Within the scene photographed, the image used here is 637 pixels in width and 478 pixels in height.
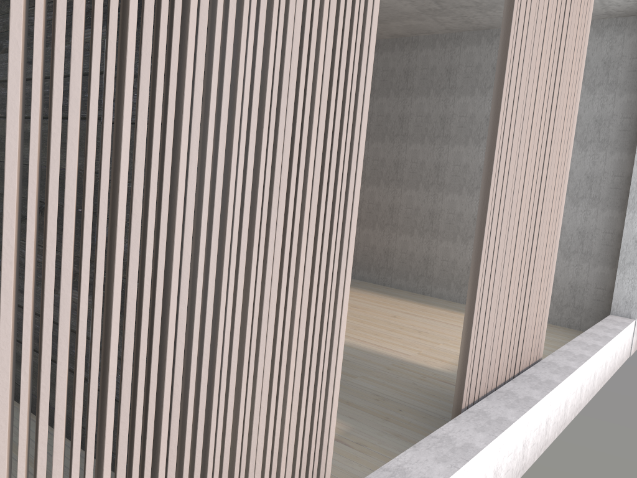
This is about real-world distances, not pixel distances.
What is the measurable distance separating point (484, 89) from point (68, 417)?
477 centimetres

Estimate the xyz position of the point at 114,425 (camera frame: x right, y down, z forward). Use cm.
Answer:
(-75, 68, 203)

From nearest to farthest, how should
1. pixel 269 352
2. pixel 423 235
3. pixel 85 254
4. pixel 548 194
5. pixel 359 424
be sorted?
pixel 85 254 < pixel 269 352 < pixel 359 424 < pixel 548 194 < pixel 423 235

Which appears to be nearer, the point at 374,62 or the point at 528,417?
the point at 528,417

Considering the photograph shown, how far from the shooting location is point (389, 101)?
6186mm

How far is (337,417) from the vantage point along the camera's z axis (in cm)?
269

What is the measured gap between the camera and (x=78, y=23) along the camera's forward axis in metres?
0.83

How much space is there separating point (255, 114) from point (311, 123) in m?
0.19

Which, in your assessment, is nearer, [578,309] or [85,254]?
[85,254]

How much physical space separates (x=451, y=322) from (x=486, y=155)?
2.90 m

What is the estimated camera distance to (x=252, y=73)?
1.15 metres

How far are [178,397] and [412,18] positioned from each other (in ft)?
16.6

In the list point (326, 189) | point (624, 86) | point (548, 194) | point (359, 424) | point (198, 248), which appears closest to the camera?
point (198, 248)

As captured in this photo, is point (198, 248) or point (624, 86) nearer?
point (198, 248)

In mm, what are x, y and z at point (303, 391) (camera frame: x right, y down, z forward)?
(-39, 389, 1412)

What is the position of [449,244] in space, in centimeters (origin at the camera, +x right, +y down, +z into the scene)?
(137, 6, 579)

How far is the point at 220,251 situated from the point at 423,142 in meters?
5.08

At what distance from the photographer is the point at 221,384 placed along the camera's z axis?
1.18m

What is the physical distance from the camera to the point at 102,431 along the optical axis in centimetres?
98

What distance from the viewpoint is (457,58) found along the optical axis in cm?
568

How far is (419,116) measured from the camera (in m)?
5.96

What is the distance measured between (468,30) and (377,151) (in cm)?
157

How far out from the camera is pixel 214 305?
1.17 meters
